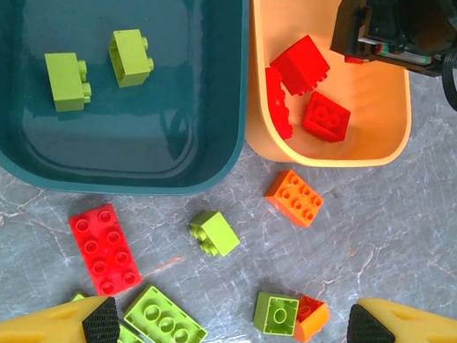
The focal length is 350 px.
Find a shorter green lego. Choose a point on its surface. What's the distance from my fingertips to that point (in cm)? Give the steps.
Where the fingertips would meet: pixel (233, 313), depth: about 9.4 cm
Shorter green lego: pixel (277, 310), depth: about 30.2 cm
Ahead = object depth - fingertip depth = 30.2 - 9.4 = 20.8 cm
Right of the fingertips: about 4.1 cm
Down from the fingertips: about 7.4 cm
Total distance = sqrt(ahead^2 + right^2 + down^2) = sqrt(20.8^2 + 4.1^2 + 7.4^2) = 22.5 cm
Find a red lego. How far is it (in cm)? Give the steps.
Location: (97, 229)
Edge pixels: (89, 211), (121, 291)
Span in pixels = sqrt((121 - 89)^2 + (291 - 211)^2) = 86 px
Actual span: about 6.3 cm
Depth = focal length * actual span / span in pixels = 350 * 6.3 / 86 = 25.6 cm
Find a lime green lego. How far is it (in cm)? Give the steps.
Location: (154, 316)
Edge pixels: (152, 340), (179, 307)
Span in pixels = sqrt((179 - 152)^2 + (340 - 307)^2) = 43 px
Actual span: about 3.2 cm
Depth = focal length * actual span / span in pixels = 350 * 3.2 / 43 = 26.0 cm
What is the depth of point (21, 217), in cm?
24.3
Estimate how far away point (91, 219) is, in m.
0.245
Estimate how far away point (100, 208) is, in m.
0.248
